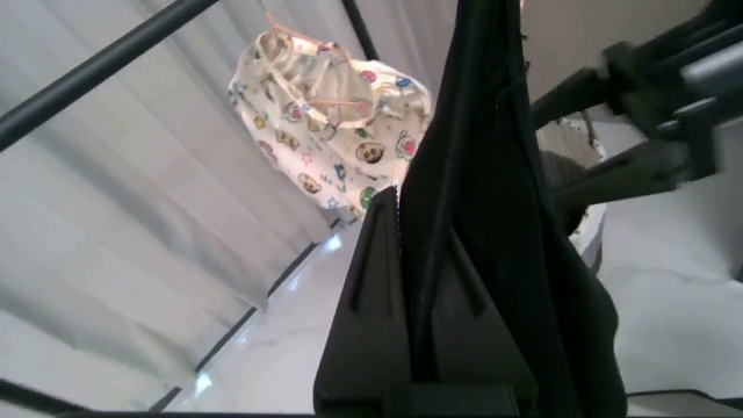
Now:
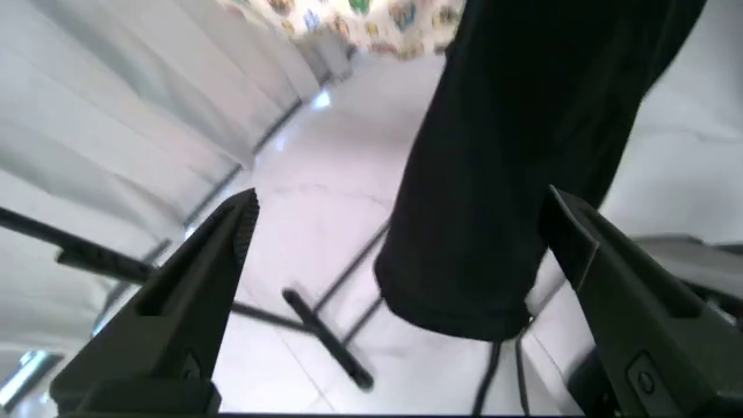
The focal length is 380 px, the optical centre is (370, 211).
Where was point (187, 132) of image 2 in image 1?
[208, 279]
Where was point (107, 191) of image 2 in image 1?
[126, 340]
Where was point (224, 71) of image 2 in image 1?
[246, 223]
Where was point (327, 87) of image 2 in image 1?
[338, 231]
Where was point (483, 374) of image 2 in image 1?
out of view
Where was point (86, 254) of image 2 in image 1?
out of view
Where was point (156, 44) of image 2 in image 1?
[189, 206]
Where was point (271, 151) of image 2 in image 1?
[284, 291]
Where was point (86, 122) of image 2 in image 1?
[119, 277]
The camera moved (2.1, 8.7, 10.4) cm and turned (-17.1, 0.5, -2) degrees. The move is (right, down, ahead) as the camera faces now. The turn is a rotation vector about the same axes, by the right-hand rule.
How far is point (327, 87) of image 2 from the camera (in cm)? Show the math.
In image 1: (338, 231)
Lens distortion: small
With the camera's turn undone = (338, 231) rotated by (17.1, -0.5, 2) degrees = (335, 114)
Parallax in y = 114 - 87 = 27 px
Pixels from centre = 114 - 211 = -97 px
Depth = (focal length * move down - pixels from centre * move ahead) / parallax = (380 * 8.7 - (-97) * 10.4) / 27 = (3306 - (-1008.8)) / 27 = 4314.8 / 27 = 159.8 cm
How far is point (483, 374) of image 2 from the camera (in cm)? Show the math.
In image 1: out of view, so can't triangulate
Depth: about 93.4 cm
